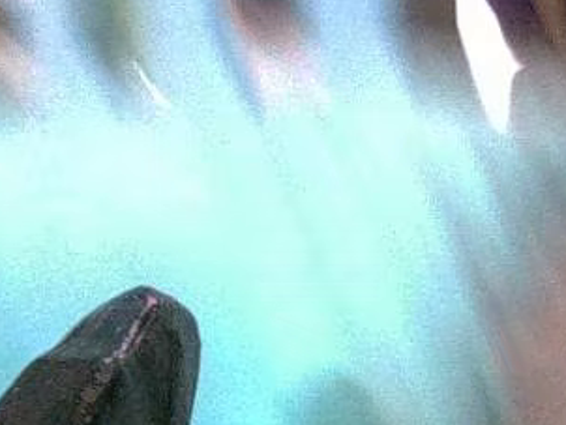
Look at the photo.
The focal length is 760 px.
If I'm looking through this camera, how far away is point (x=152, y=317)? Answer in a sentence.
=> I'd say 0.093 meters.
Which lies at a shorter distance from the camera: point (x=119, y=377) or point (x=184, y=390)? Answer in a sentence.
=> Point (x=119, y=377) is closer to the camera.
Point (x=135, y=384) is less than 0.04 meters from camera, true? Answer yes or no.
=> no
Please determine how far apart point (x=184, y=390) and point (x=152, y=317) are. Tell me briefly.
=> About 0.015 meters apart.
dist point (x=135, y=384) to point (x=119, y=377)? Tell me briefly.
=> 0.004 meters
